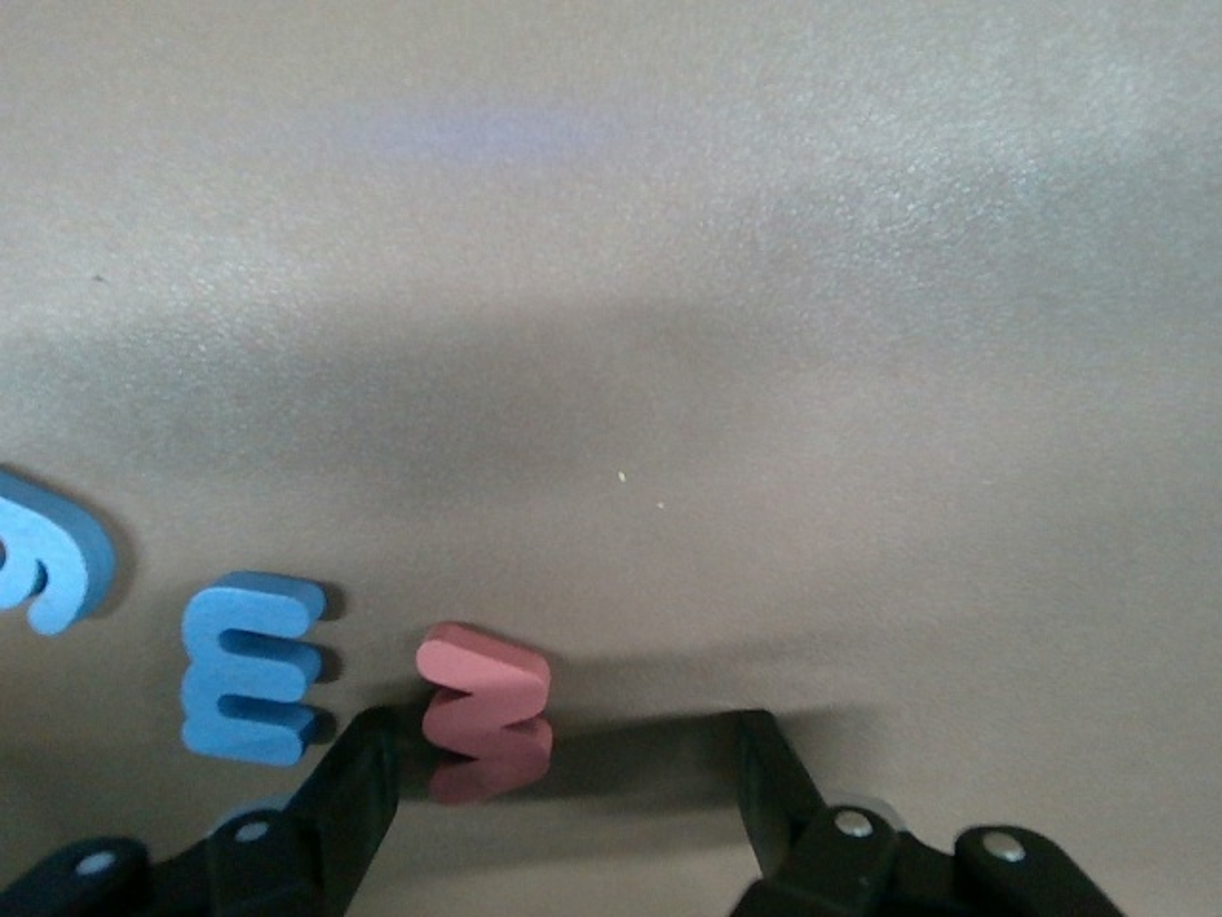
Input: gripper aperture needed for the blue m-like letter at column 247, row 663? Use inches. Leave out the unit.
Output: 1.0
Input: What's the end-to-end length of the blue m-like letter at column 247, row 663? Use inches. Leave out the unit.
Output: 1.5
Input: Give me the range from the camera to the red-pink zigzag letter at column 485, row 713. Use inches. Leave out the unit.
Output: 5.5
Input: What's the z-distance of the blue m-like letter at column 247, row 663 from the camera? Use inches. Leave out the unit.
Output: 5.5
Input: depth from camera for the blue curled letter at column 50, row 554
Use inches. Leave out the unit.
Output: 5.4
